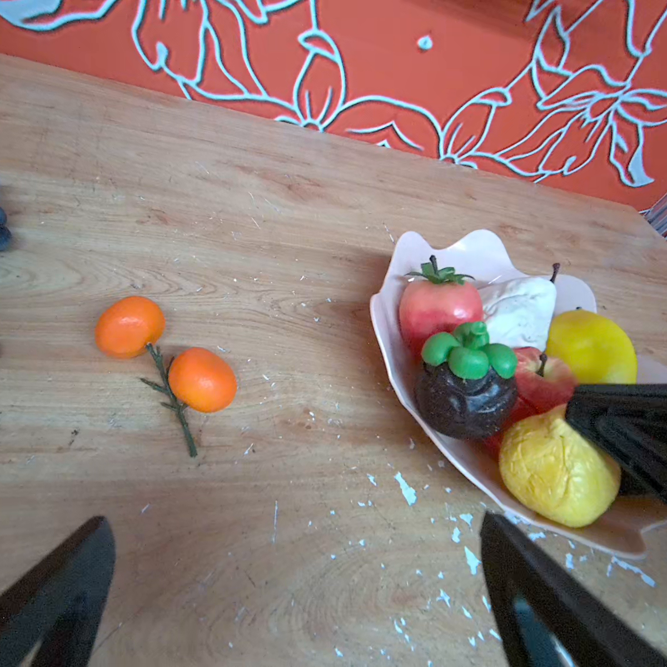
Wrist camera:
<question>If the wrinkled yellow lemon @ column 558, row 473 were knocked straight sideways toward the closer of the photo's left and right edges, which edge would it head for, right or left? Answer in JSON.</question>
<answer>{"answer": "right"}</answer>
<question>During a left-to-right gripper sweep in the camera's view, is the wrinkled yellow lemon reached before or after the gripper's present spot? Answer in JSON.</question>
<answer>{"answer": "after"}</answer>
